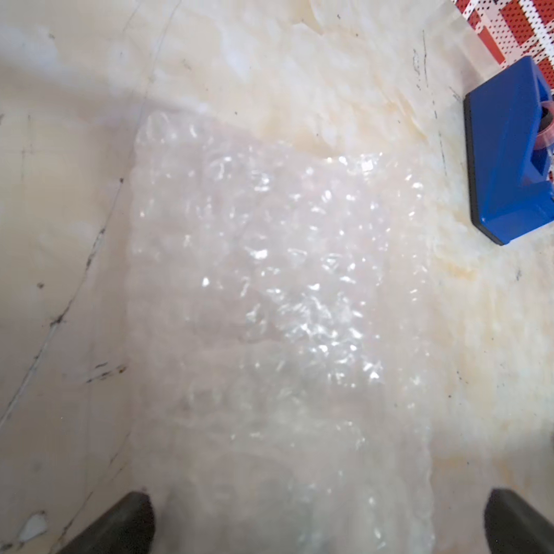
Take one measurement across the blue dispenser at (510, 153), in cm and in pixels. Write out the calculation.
True size: about 15.6 cm
Edges: (500, 72), (521, 235)
Apparent size = sqrt((521 - 500)^2 + (235 - 72)^2) = 164 px
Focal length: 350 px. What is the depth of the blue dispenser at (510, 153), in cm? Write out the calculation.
Distance from the camera = focal length * true size / apparent size = 350 * 15.6 / 164 = 33.3 cm
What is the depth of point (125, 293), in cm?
12.6
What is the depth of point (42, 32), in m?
0.12
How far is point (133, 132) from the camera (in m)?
0.14
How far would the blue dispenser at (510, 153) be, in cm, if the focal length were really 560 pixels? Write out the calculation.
Distance from the camera = focal length * true size / apparent size = 560 * 15.6 / 164 = 53.3 cm
